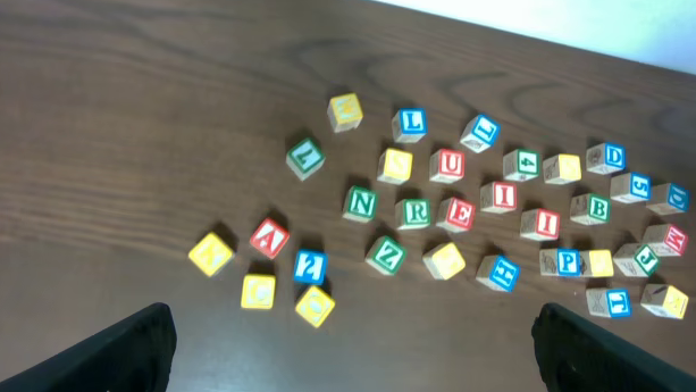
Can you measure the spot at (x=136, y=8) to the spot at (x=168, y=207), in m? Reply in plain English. The distance of the spot at (x=136, y=8) from the spot at (x=168, y=207) is about 0.235 meters.
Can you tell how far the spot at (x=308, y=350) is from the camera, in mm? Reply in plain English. In this image, the depth of the spot at (x=308, y=350) is roughly 382 millimeters.
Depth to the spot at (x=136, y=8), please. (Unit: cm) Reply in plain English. The estimated depth of the spot at (x=136, y=8) from the camera is 41.9 centimeters.
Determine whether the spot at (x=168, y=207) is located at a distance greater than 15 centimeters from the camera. Yes.
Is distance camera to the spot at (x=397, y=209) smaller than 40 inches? Yes.
